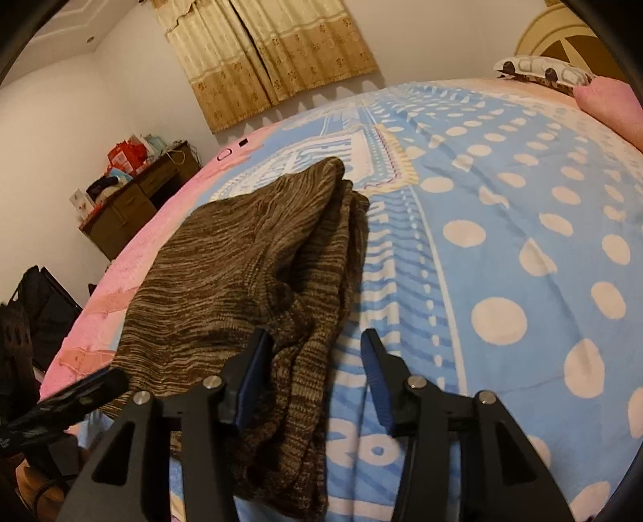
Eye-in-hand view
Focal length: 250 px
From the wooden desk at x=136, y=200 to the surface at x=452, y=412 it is 1830mm.
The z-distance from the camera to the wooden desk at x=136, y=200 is 1293mm.
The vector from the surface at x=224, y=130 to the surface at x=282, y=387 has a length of 2237mm.
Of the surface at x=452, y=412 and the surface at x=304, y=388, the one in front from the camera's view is the surface at x=452, y=412.
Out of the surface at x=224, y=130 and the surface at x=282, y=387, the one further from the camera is the surface at x=224, y=130.
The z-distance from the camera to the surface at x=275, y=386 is 97mm.
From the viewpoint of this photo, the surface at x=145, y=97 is 1414mm away.
